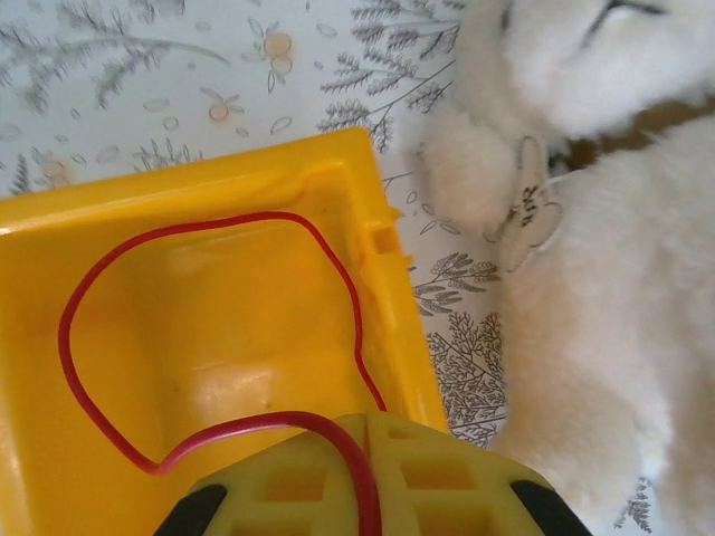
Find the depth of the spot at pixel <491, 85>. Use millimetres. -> It's 159 millimetres away.
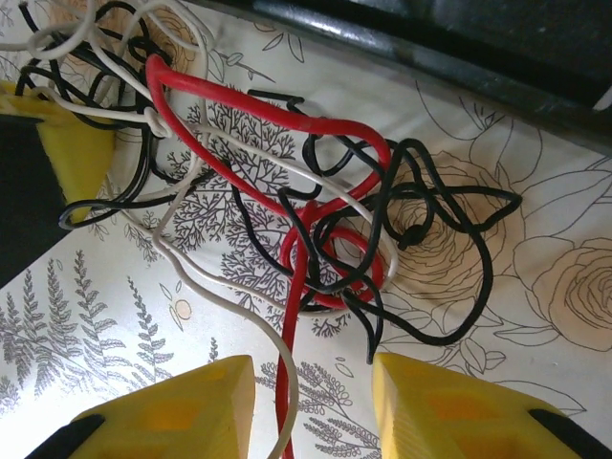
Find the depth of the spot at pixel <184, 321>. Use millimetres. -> It's 135 millimetres away.
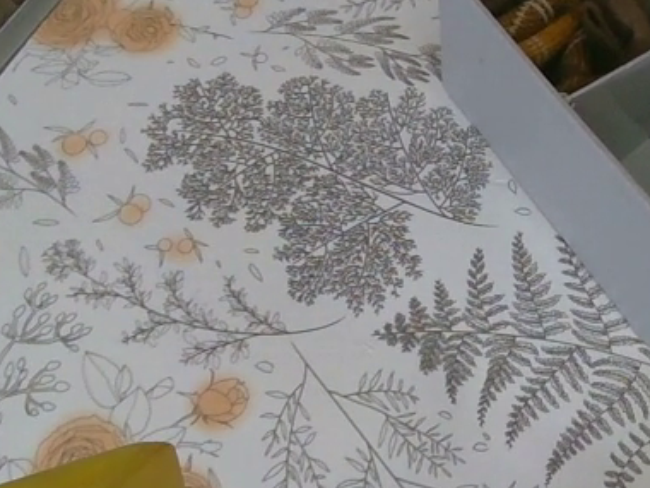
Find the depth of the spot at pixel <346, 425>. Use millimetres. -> It's 250 millimetres away.
